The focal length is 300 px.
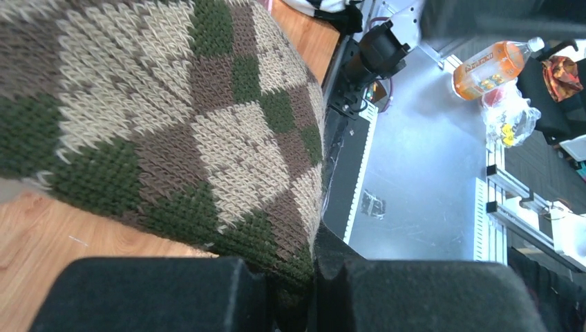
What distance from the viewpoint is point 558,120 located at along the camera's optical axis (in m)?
2.018

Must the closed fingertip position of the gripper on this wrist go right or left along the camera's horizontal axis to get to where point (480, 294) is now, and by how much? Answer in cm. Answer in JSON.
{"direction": "right", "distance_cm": 2.0}

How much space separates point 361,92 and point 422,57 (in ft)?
1.003

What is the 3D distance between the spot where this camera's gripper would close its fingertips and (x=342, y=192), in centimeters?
39.6

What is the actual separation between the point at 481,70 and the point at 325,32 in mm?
433

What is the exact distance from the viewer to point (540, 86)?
2.058 meters

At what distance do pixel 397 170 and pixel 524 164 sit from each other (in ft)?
8.765

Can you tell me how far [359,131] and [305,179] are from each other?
1.775ft

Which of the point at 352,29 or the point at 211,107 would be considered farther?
the point at 352,29

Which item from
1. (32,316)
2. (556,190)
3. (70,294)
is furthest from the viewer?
(556,190)

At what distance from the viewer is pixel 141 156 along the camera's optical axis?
5.4 cm

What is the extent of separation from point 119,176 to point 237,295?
31 mm

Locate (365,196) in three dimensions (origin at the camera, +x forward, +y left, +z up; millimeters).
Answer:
(562, -126, -51)

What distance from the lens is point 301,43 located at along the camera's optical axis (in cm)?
59.8

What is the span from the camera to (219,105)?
0.067 metres

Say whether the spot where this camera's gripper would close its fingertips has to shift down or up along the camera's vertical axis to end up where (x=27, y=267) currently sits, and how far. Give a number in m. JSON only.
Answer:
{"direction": "down", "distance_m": 0.085}

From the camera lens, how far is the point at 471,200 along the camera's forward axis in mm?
726

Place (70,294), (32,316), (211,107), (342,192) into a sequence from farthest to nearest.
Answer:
(342,192), (32,316), (211,107), (70,294)

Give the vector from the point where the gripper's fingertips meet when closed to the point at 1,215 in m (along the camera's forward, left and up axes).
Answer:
(0.164, 0.314, -0.030)

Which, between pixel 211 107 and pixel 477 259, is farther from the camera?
pixel 477 259

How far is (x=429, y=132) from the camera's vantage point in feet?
2.362

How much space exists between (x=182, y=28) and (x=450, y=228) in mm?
713

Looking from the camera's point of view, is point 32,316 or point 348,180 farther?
point 348,180

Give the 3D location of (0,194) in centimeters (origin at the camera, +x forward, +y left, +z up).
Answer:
(31.2, 31.5, -2.7)

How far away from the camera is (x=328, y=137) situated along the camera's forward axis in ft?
1.841

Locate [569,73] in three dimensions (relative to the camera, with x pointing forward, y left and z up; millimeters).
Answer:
(2066, -1897, 668)

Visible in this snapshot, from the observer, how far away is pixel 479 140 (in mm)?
826
